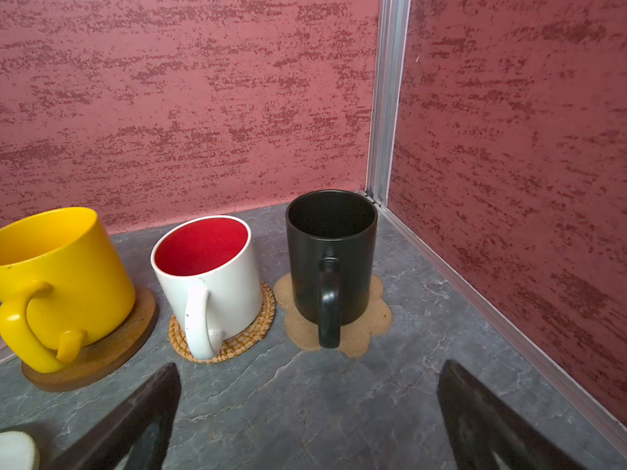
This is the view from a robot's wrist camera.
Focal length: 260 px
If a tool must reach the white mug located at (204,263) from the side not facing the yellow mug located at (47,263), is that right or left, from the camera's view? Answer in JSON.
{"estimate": "right"}
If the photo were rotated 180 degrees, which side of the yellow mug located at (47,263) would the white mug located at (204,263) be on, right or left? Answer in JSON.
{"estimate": "left"}
